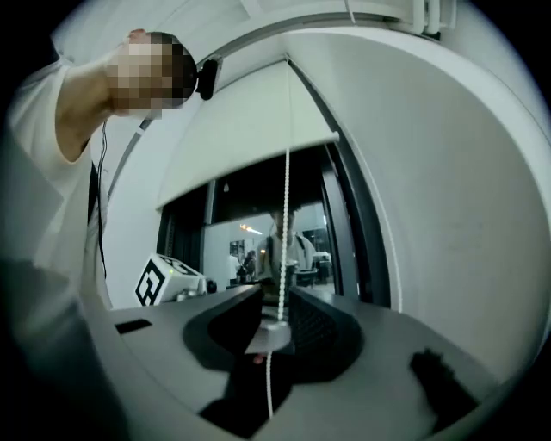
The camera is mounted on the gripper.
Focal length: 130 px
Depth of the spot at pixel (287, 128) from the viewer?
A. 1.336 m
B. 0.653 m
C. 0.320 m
C
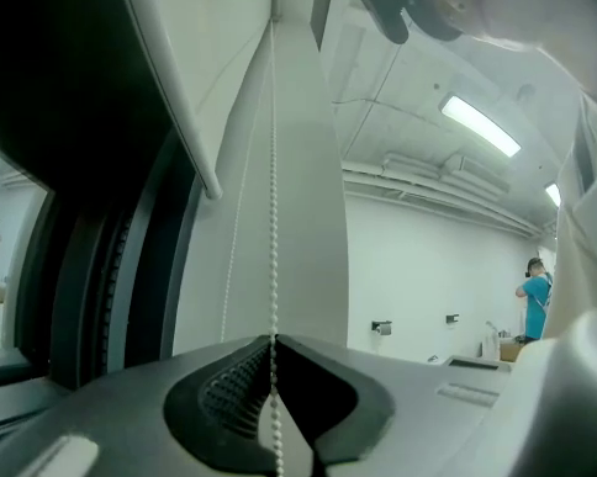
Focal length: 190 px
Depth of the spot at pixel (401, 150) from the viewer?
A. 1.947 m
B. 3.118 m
A
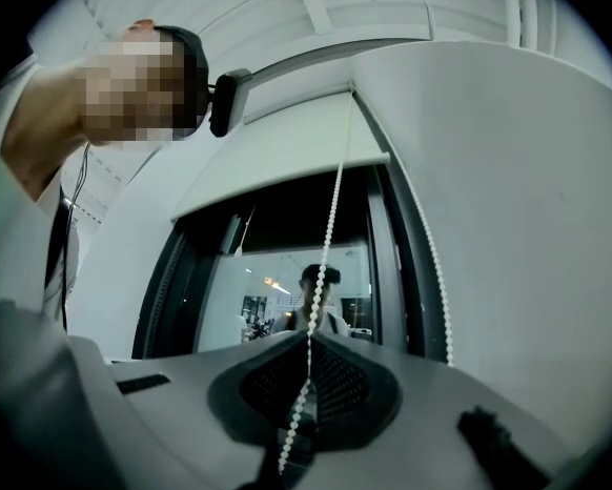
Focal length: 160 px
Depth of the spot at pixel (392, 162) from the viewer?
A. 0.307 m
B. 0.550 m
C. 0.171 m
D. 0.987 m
A
